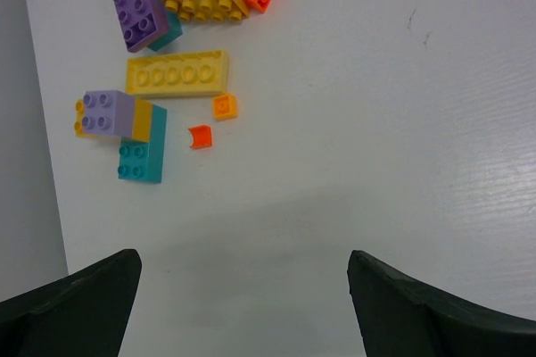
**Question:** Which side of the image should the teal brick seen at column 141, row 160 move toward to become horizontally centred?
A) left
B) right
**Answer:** B

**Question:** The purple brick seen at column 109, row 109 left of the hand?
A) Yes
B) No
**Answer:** A

